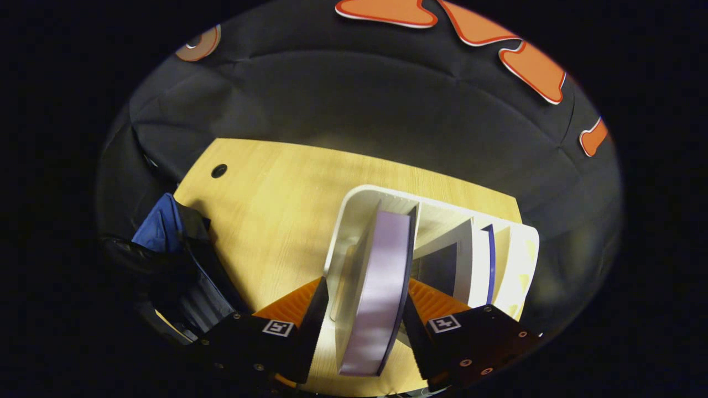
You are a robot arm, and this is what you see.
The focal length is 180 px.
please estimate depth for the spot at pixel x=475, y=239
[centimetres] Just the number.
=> 11.9
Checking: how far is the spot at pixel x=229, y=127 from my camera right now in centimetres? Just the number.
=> 35.7
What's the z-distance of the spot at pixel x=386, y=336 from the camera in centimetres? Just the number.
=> 9.6
